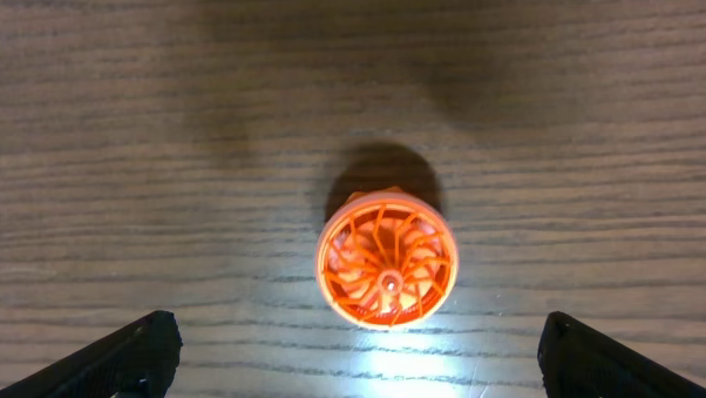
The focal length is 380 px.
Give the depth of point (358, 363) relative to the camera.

0.174 m

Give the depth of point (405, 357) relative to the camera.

0.173 m

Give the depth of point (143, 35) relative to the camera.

0.142 m

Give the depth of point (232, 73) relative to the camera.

0.145 m

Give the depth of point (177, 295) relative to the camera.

0.167 m

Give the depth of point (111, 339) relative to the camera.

0.076 m

